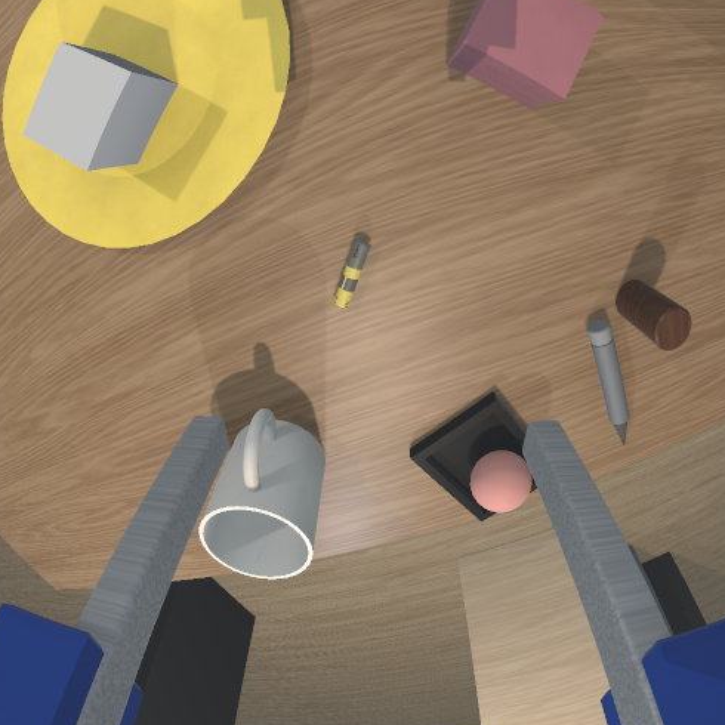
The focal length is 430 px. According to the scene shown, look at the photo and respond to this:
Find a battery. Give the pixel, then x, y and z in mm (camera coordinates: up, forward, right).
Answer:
[351, 272], at (56, 265, -7)

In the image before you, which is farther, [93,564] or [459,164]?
[93,564]

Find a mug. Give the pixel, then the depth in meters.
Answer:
[274,494], 0.262 meters

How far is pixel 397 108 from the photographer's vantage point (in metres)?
0.226

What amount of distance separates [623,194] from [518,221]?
81mm

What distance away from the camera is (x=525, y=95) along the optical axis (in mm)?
198

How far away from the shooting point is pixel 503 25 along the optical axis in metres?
0.155

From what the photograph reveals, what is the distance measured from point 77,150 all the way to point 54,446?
0.315m

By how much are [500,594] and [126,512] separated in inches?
53.01

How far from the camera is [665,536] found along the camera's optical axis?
1.510 m

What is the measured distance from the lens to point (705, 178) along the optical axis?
22.6 cm

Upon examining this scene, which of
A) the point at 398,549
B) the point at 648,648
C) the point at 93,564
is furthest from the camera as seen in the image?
the point at 398,549

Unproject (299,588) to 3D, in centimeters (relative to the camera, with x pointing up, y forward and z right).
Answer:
(-96.3, 165.8, -27.4)

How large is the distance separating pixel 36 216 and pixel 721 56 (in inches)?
20.89

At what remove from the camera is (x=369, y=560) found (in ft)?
5.063

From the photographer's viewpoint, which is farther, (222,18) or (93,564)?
(93,564)

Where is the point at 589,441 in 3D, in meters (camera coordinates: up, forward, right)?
(-0.068, 0.334, 0.197)

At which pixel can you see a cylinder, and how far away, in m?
(654, 314), 0.227 m

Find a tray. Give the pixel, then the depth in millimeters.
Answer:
(468, 446), 334 millimeters

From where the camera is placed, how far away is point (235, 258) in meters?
0.272

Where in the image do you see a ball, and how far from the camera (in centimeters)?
[500,481], 29.6 centimeters

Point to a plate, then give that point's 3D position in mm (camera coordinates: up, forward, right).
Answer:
[175, 39], at (203, 200, -118)

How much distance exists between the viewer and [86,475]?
1.231ft
